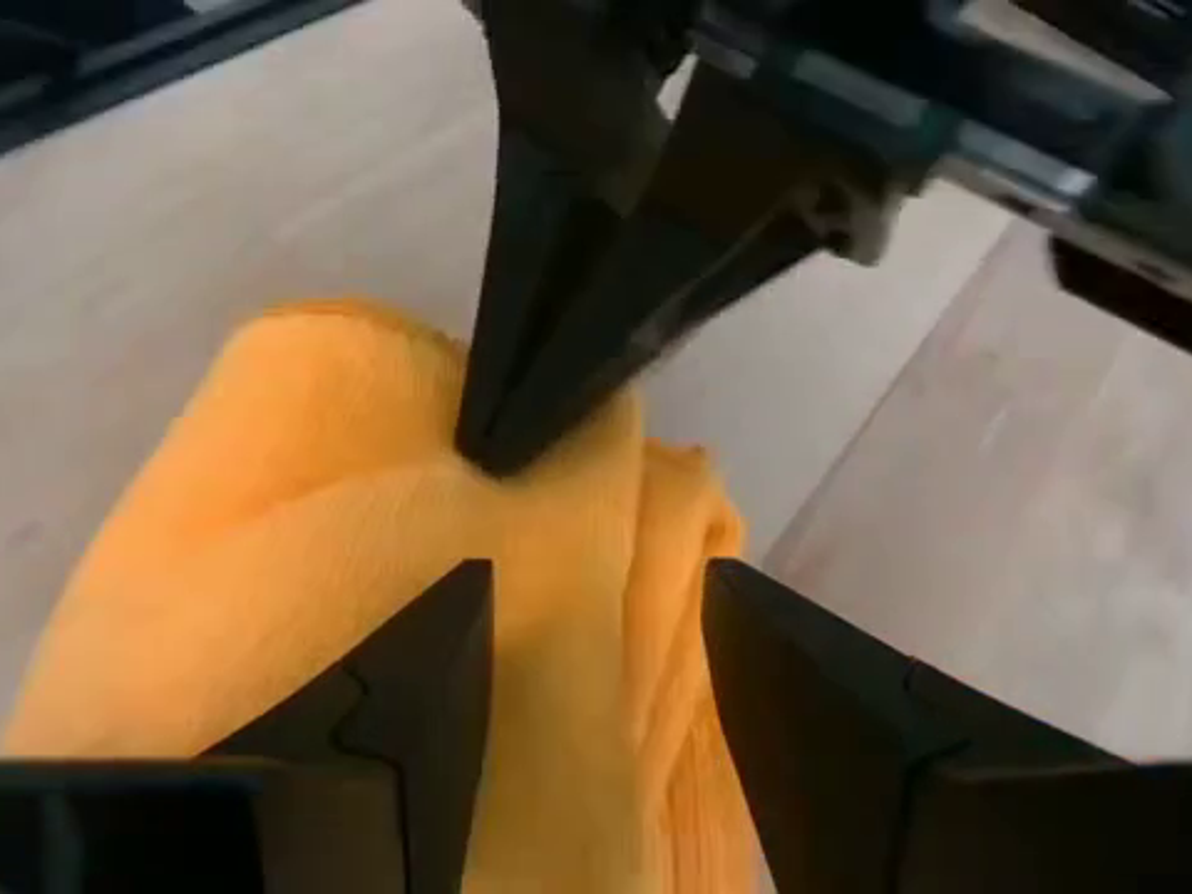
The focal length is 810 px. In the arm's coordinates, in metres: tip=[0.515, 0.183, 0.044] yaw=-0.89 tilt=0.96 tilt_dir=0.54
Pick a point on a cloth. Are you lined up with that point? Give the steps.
Cloth: at (306, 505)
Going straight down, the gripper lands at: (560, 664)
Error right in the picture ≈ -0.044 m
Error up in the picture ≈ 0.023 m
Picture right, in the arm's axes = (cos(yaw), sin(yaw)) = (cos(-0.89), sin(-0.89)) = (0.629, -0.777)
Picture up, in the arm's axes = (-sin(yaw), cos(yaw)) = (0.777, 0.629)
Move = error right × picture right + error up × picture up = -0.044 × (0.629, -0.777) + 0.023 × (0.777, 0.629) = (-0.010, 0.049) m
New position = tip + move = (0.515, 0.183) + (-0.010, 0.049) = (0.505, 0.232) m
Distance to move = √((-0.010)² + 0.049²) = 0.050 m
Lined up (within 0.02 m)? 0.050 ≥ 0.02, so no
